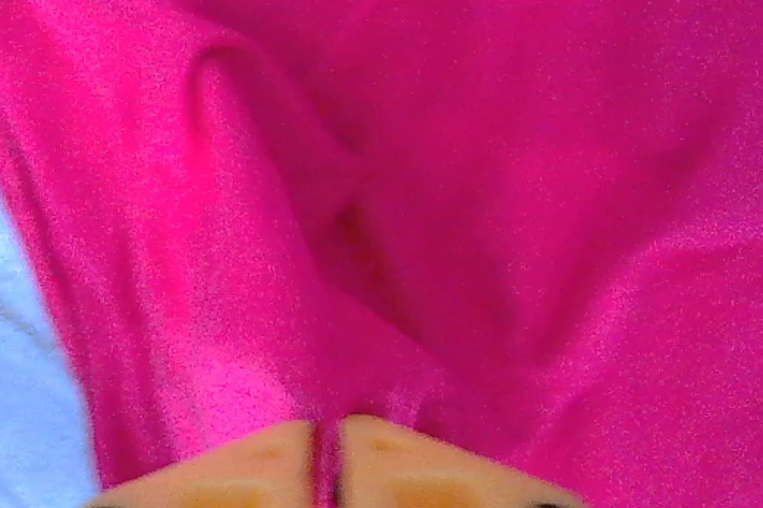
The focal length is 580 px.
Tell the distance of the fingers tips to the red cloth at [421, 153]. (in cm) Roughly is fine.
10 cm

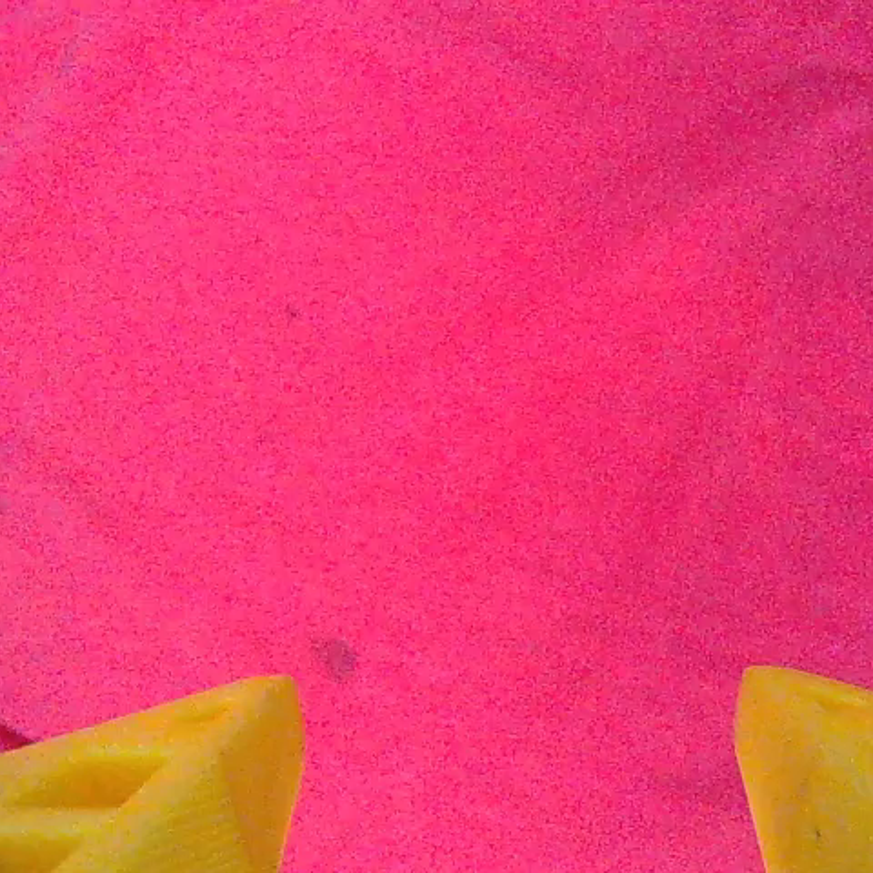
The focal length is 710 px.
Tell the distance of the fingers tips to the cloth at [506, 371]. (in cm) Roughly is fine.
11 cm

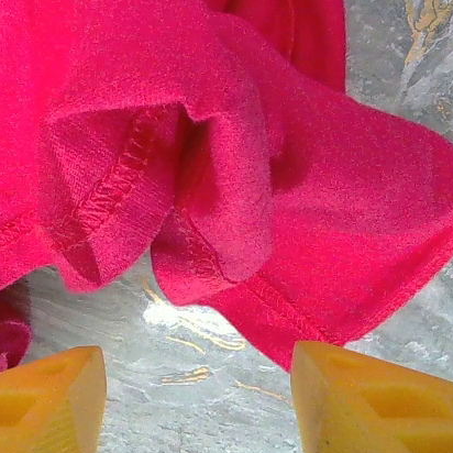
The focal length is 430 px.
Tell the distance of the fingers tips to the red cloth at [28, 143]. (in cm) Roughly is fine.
7 cm

